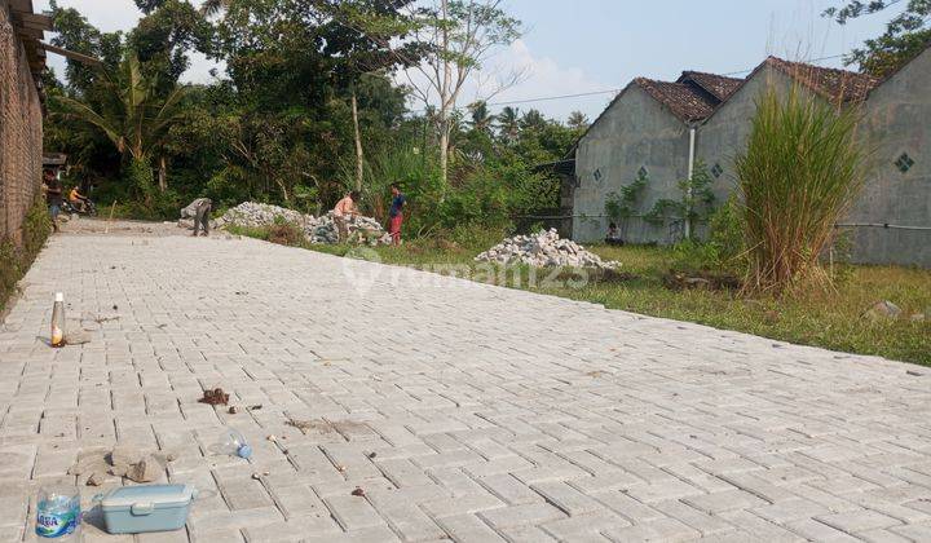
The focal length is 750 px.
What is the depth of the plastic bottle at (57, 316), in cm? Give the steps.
Opposite edges: (57, 292), (57, 347)
True size: about 39.7 cm
Size in the image = 347 - 292 = 55 px
Depth = focal length * true size / size in the image = 750 * 39.7 / 55 = 541.4 cm
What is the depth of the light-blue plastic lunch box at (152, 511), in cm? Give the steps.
Opposite edges: (100, 505), (193, 499)
True size: about 31.1 cm
Size in the image = sqrt((193 - 100)^2 + (505 - 499)^2) = 93 px
Depth = focal length * true size / size in the image = 750 * 31.1 / 93 = 250.8 cm
